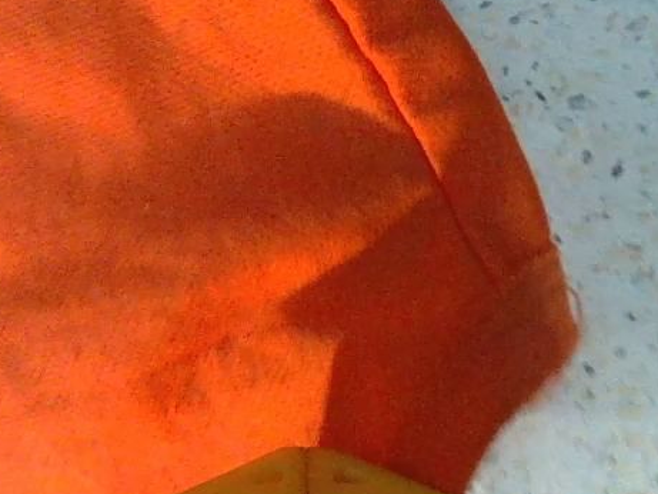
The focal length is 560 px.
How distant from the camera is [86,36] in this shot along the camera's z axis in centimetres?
10.2

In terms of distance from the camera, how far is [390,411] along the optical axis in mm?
104

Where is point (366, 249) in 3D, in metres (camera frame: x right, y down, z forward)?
(0.007, 0.001, 0.103)

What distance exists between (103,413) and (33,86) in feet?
0.21

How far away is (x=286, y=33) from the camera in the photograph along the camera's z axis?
4.01 inches

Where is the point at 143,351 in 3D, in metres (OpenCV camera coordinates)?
(-0.036, 0.020, 0.106)

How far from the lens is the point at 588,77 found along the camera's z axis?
102 millimetres

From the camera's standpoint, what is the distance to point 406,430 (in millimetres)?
103

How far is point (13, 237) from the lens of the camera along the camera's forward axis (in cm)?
10.4

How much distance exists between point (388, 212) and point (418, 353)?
27 millimetres

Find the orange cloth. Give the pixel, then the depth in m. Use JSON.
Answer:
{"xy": [127, 209], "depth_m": 0.104}

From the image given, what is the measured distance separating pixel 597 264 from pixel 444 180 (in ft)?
0.11

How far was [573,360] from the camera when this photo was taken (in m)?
0.11

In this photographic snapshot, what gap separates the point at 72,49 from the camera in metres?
0.10

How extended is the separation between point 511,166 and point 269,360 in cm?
5.7
